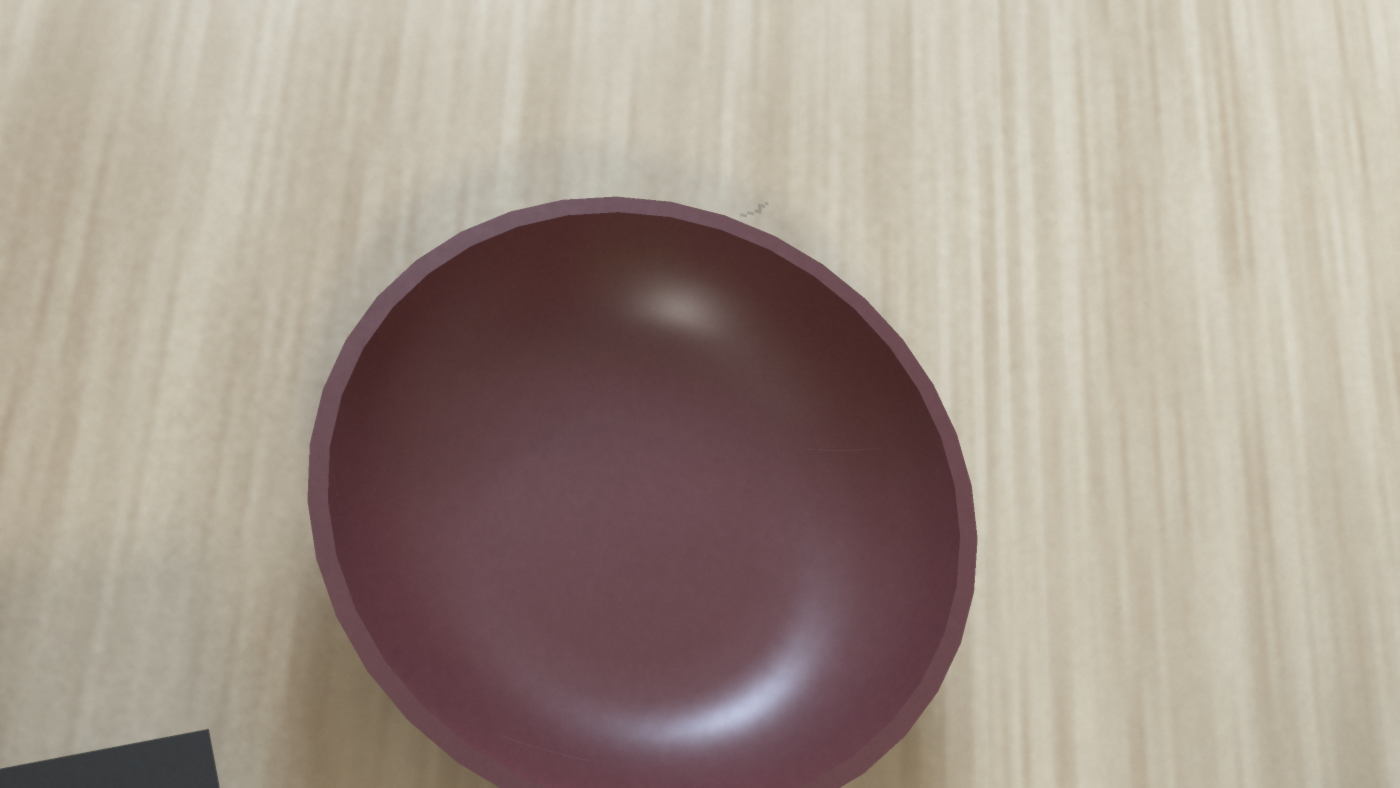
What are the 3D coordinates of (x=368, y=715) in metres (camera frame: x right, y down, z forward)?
(-0.051, 0.049, 0.317)

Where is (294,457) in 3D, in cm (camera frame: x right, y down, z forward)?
(-6.5, 1.0, 33.2)

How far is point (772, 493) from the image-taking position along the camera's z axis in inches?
13.64

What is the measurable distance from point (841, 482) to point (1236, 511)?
0.258ft

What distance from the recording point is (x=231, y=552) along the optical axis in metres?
0.32

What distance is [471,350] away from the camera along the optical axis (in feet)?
1.11

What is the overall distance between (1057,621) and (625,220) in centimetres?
10.1

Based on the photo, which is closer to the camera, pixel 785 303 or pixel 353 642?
pixel 353 642

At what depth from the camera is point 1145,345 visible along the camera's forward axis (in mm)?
384

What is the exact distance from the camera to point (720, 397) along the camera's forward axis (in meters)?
0.35

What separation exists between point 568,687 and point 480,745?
25mm

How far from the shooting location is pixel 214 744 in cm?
30.9

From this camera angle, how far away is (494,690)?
1.037 ft

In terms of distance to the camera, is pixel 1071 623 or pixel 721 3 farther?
pixel 721 3

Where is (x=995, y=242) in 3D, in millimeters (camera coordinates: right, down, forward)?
(55, -28, 386)

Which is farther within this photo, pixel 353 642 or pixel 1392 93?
pixel 1392 93

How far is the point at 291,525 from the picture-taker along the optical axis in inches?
12.86

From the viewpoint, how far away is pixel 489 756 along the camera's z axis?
29.7cm

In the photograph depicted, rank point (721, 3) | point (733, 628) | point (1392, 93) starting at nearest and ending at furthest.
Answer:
point (733, 628)
point (721, 3)
point (1392, 93)

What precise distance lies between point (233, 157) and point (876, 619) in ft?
0.44

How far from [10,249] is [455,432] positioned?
7.8cm

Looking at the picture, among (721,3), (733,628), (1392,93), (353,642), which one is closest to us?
(353,642)

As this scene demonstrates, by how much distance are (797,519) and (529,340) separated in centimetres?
5.4
